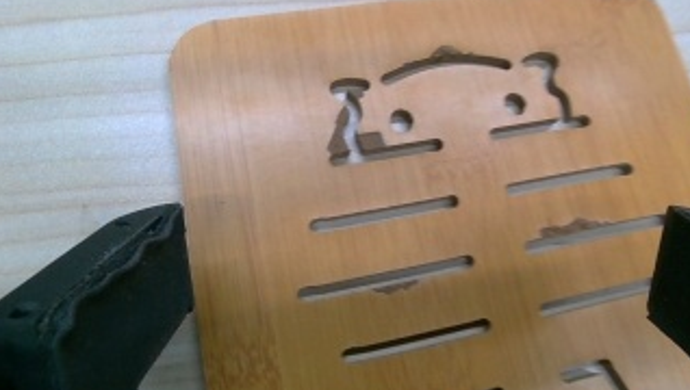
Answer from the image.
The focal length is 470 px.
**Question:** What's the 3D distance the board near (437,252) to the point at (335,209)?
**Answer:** 0.028m.

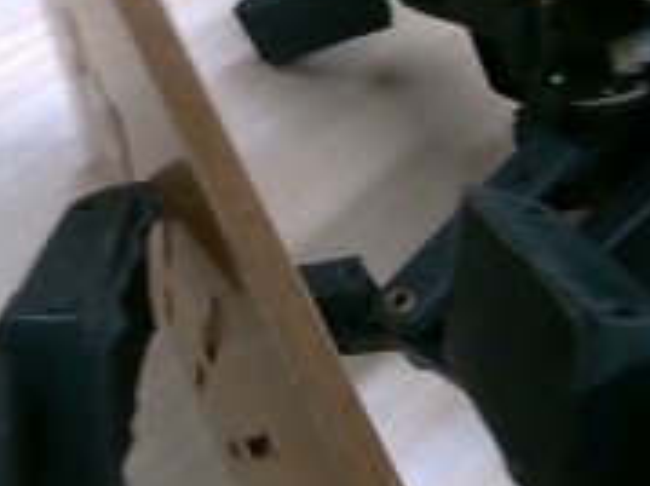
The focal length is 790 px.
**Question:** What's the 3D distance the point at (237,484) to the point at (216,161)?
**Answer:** 0.124m.

